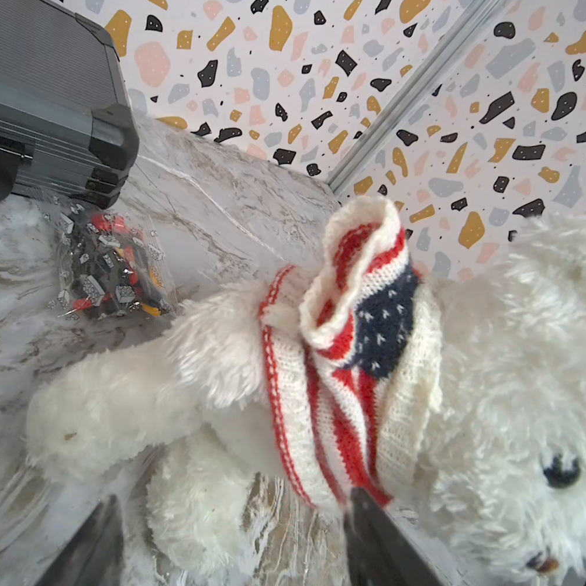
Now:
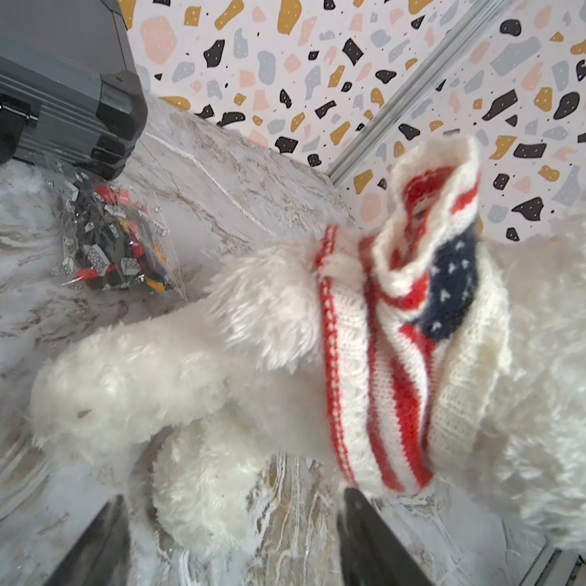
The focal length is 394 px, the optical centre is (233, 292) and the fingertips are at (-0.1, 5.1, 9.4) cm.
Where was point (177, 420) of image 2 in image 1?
[156, 440]
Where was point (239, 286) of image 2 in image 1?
[190, 333]
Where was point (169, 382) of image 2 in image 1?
[146, 407]
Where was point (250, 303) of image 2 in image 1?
[197, 351]
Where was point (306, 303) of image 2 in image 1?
[249, 349]
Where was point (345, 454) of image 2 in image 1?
[297, 480]
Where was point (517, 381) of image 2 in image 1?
[447, 419]
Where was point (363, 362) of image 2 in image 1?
[304, 401]
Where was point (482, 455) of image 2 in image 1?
[420, 485]
